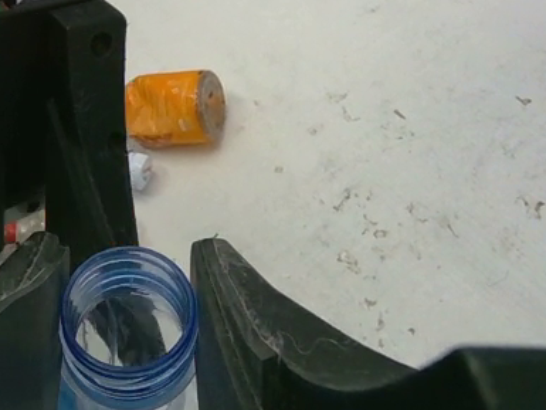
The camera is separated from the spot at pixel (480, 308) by 45.7 centimeters.
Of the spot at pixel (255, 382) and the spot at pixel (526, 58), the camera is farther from the spot at pixel (526, 58).
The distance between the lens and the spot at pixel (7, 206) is 19.0 centimeters.
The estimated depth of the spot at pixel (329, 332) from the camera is 9.2 centimeters.
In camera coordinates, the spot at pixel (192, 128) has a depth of 52.3 centimeters.
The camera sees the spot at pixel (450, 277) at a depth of 47.0 centimeters.
